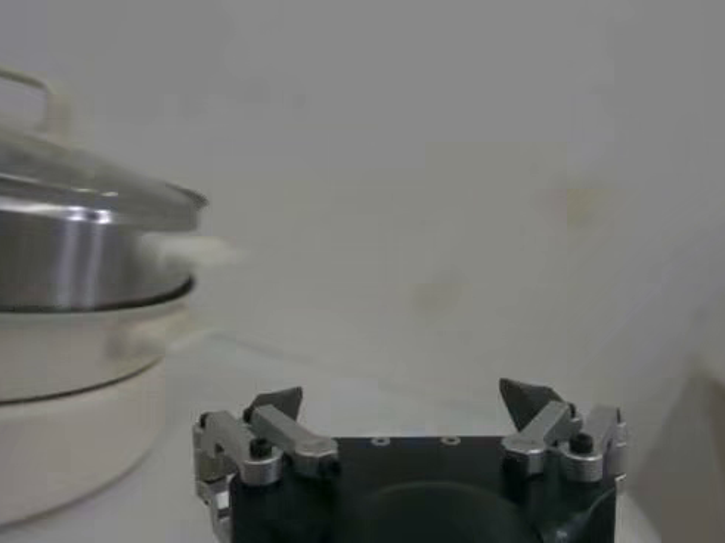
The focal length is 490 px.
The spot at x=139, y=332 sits 334 mm from the camera.
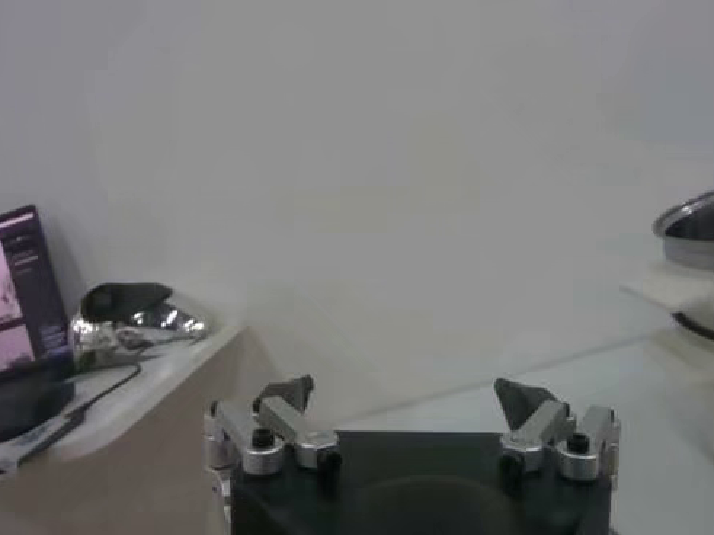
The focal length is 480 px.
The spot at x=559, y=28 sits 613 mm from the camera.
